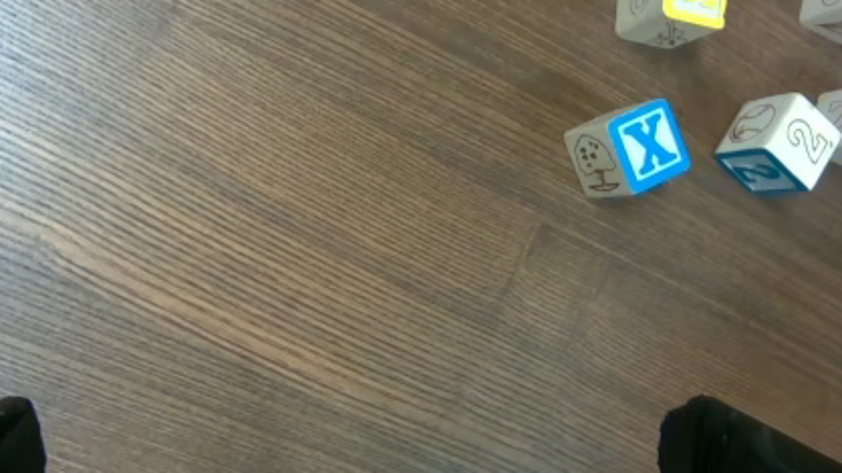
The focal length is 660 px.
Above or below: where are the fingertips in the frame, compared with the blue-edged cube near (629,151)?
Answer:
below
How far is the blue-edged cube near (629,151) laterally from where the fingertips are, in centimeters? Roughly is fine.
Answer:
right 10
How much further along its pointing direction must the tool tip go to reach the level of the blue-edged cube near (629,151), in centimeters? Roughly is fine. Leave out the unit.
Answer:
16
